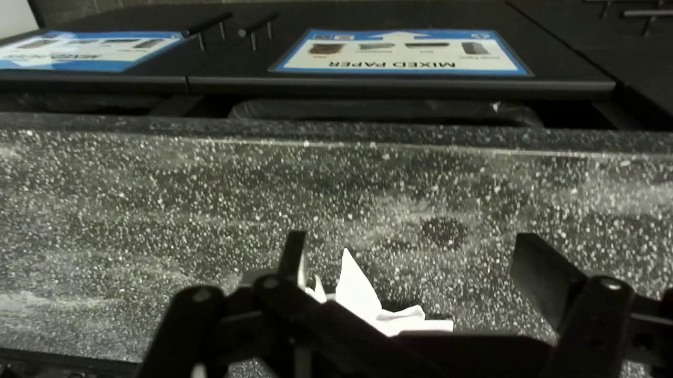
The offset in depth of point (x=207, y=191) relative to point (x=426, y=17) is -40.7cm.
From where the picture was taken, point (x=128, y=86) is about 45.8cm away.
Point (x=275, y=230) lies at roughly 31.4cm from the camera.
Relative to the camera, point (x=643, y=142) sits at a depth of 24.6cm.
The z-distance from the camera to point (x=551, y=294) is 13.2cm.
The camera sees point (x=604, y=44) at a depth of 50.0cm.
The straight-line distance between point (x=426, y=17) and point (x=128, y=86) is 52.1cm.
